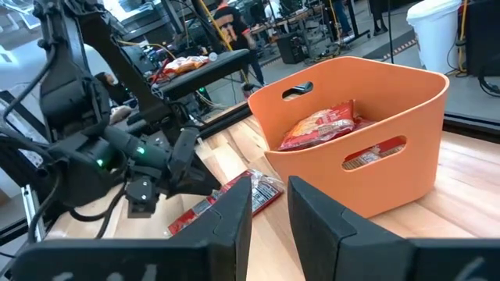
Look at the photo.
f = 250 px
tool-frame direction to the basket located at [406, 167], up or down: down
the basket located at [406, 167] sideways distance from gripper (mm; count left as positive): -146
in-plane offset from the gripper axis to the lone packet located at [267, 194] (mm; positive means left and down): (-17, 148)
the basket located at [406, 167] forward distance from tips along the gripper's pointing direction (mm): 129
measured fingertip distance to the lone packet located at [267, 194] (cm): 27
